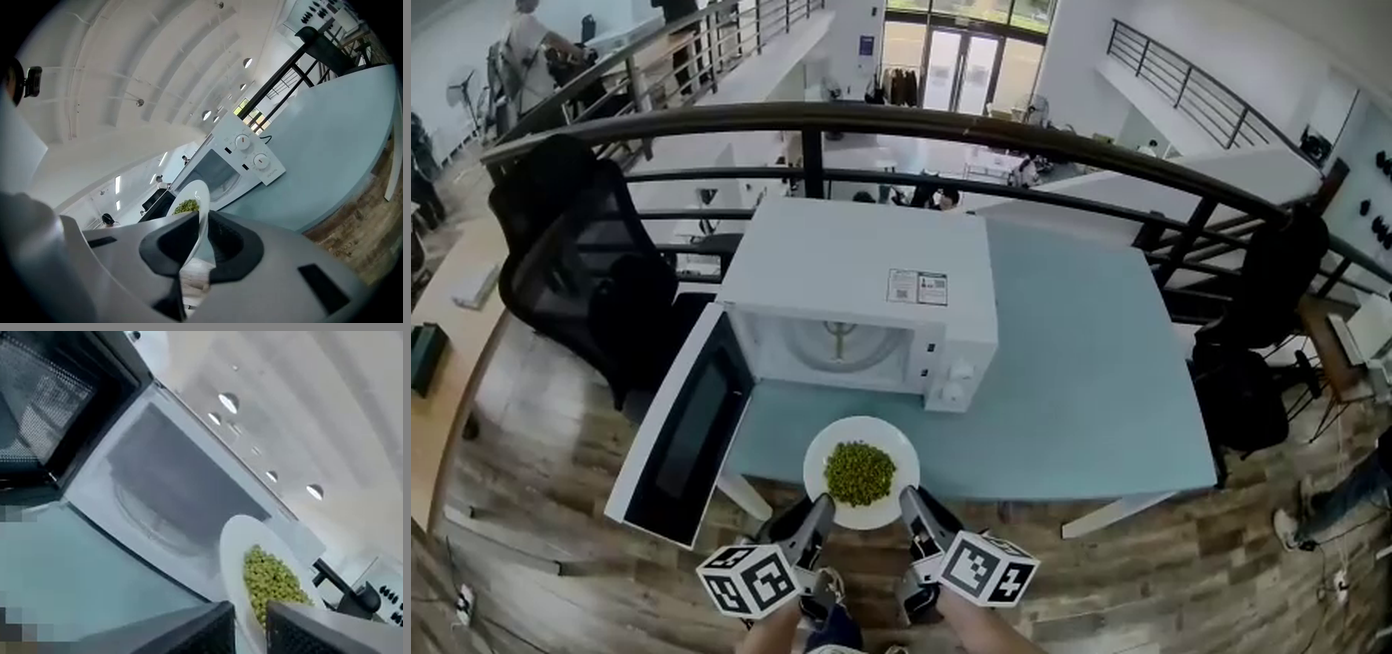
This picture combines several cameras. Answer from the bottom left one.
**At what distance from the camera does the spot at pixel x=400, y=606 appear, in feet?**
around 11.2 ft

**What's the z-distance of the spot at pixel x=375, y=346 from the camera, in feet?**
around 6.2 ft

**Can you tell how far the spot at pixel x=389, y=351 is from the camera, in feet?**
around 5.8 ft

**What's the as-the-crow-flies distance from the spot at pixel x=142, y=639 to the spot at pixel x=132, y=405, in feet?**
around 1.0 ft

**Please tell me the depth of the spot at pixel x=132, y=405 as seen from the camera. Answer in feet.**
around 1.0 ft

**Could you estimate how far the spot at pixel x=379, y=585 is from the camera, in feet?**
around 13.1 ft

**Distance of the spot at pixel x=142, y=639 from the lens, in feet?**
around 0.2 ft

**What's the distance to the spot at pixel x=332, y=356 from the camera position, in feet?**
around 8.8 ft

